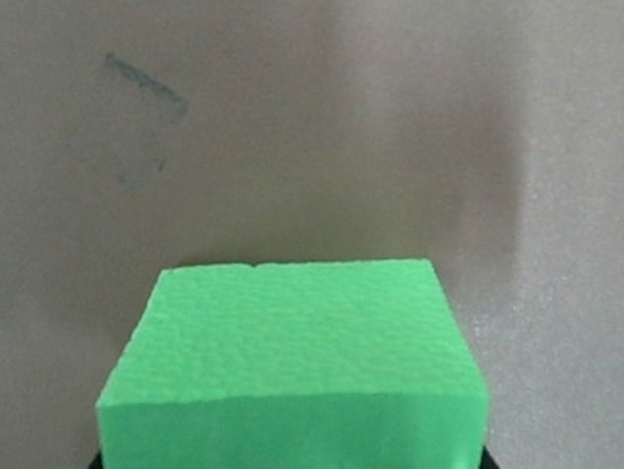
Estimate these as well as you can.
Q: In terms of depth, which comes first from the camera: pixel (512,161) or pixel (192,468)?
A: Pixel (192,468).
Q: If I drew a straight line from pixel (185,165) to pixel (192,468), how long would it be?
A: About 0.070 m.
Q: What's the distance from my viewpoint to pixel (266,45)?
A: About 0.155 m.
Q: What's the as-the-crow-flies distance from pixel (266,45) to pixel (512,161)?
A: About 0.058 m.
Q: What distance separates pixel (413,390) from the camera?
A: About 0.112 m.
Q: From this vantage point, how far off is pixel (185,165)?
A: About 0.163 m.
Q: Pixel (167,24): less than 0.25 m from camera?
A: Yes.
Q: Camera distance of pixel (318,384)?
A: About 0.113 m.
